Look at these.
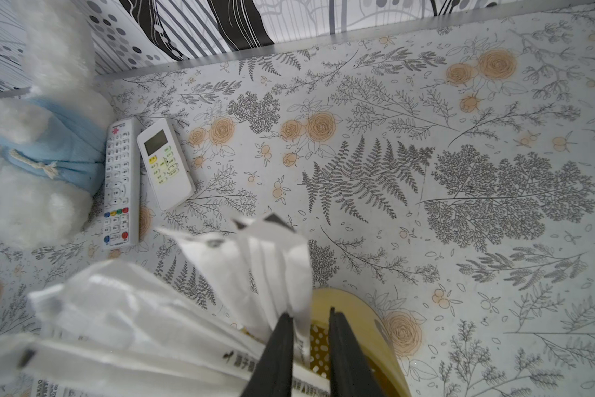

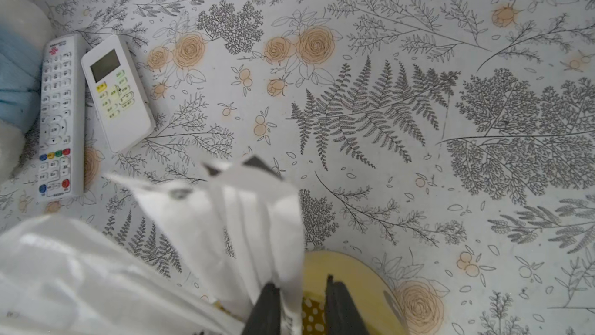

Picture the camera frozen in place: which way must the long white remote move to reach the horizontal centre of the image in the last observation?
right
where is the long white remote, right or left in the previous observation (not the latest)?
left
